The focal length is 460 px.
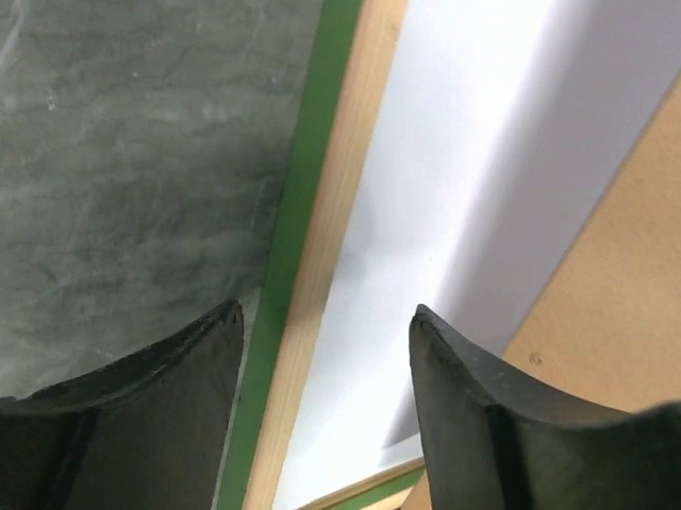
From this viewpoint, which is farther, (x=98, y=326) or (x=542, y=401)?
(x=98, y=326)

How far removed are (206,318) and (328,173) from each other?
2.15 inches

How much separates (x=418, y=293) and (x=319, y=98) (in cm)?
11.4

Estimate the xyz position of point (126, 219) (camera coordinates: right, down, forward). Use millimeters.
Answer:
(-60, -10, 129)

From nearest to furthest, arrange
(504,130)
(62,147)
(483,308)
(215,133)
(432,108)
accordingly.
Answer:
(62,147), (215,133), (432,108), (504,130), (483,308)

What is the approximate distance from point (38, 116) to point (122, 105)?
0.019 meters

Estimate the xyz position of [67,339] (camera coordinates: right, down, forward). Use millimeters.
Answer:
(-80, 25, 134)

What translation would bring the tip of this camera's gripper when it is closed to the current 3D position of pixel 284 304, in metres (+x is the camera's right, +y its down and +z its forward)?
(-0.014, -0.002, 0.007)

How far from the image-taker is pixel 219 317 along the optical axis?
125 mm

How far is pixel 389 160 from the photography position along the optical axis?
0.173 m

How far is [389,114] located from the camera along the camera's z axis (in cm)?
16.3

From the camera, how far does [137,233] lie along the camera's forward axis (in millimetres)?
133

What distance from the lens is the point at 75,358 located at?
13.8 cm

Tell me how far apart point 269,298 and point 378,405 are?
0.366 ft

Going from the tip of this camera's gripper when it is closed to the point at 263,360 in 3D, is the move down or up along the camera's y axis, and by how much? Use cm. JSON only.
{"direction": "down", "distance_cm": 2.0}

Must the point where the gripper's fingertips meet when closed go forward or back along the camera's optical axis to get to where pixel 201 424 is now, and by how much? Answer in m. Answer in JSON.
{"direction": "back", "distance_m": 0.044}

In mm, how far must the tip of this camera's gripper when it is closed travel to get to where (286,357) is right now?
26

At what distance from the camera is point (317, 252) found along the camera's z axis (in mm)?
148

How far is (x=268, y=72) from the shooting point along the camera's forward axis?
135 millimetres

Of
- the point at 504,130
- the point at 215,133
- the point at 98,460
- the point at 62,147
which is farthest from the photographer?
the point at 504,130

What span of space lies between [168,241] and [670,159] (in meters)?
0.160

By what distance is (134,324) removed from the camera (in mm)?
145

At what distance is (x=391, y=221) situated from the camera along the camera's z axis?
0.617 ft

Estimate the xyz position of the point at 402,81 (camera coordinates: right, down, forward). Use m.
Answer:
(0.022, -0.060, 0.159)

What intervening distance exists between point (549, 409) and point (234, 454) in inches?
5.97

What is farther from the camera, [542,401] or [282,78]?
[282,78]

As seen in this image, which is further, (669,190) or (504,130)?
(504,130)
